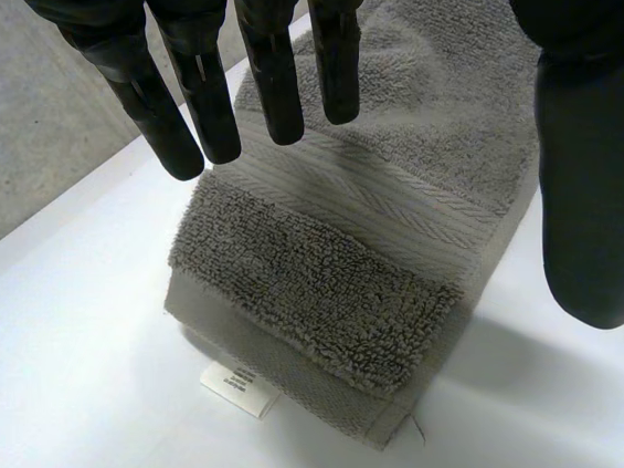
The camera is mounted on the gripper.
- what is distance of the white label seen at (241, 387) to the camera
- 0.183 meters
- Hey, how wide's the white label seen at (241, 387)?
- 0.014 meters
